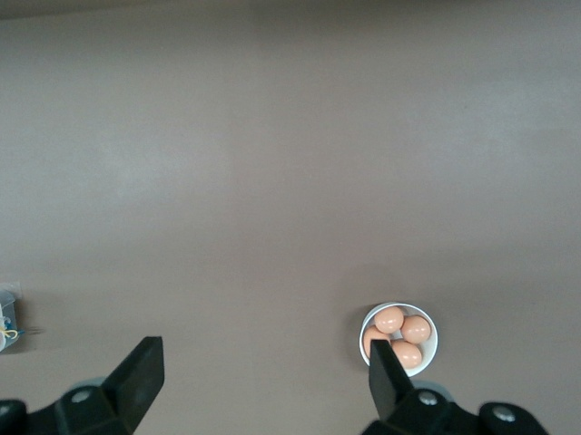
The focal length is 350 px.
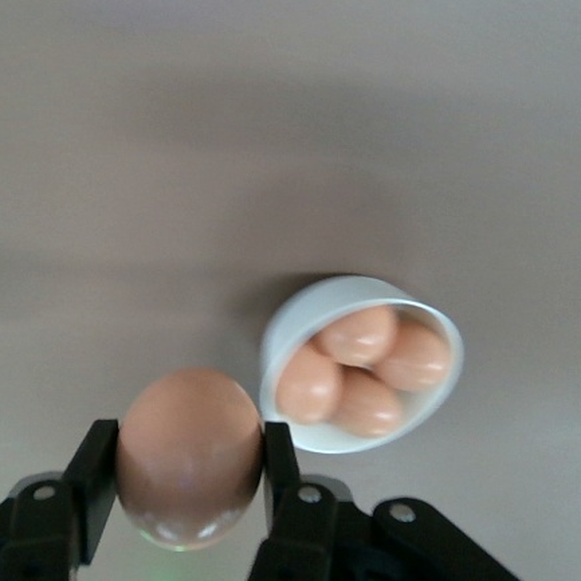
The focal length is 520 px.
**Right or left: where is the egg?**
left

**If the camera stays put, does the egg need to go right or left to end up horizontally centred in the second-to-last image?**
left

